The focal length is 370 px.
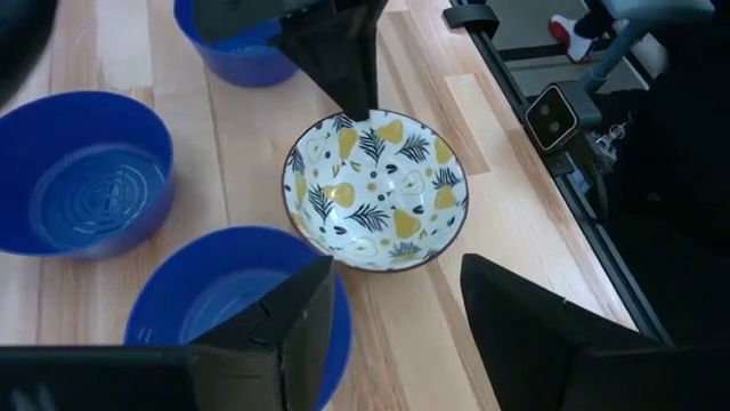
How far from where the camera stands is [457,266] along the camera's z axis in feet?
0.917

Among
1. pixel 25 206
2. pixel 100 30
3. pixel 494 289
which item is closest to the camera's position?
pixel 494 289

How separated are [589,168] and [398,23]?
0.241 m

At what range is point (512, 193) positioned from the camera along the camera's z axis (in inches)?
12.41

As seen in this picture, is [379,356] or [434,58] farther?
[434,58]

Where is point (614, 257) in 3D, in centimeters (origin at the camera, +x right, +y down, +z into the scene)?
(20.0, 3.9, 29.7)

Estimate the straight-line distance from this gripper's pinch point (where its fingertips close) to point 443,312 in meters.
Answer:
0.168

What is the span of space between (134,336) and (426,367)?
0.175m

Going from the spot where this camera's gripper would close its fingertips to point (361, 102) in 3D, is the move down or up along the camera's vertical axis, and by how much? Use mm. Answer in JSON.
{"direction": "up", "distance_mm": 91}

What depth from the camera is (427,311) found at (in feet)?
0.858

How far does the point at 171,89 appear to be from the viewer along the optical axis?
1.050 feet

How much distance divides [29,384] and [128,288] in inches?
9.69

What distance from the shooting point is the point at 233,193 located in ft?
0.931

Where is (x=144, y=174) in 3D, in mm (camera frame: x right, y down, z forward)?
(-170, -26, 279)

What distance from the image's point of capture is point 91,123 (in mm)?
267

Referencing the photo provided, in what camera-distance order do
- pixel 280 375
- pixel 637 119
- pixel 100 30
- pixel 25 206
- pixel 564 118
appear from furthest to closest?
1. pixel 637 119
2. pixel 100 30
3. pixel 564 118
4. pixel 25 206
5. pixel 280 375

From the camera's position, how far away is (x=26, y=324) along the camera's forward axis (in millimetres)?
227

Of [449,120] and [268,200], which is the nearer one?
[268,200]

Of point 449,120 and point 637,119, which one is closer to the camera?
point 449,120

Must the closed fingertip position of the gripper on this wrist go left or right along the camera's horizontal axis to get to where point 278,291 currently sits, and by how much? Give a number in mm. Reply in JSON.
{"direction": "left", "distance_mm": 29}

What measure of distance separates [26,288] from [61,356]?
11.03 inches

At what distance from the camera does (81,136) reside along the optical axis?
27.0 cm

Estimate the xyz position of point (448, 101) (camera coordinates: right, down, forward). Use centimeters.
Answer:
(7.8, -10.3, 35.4)

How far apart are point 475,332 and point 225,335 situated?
0.208 feet

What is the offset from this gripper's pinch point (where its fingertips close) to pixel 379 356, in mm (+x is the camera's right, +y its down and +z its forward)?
(-2, 79, 135)

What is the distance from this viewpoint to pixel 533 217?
0.307 m

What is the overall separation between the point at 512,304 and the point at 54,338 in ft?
0.903
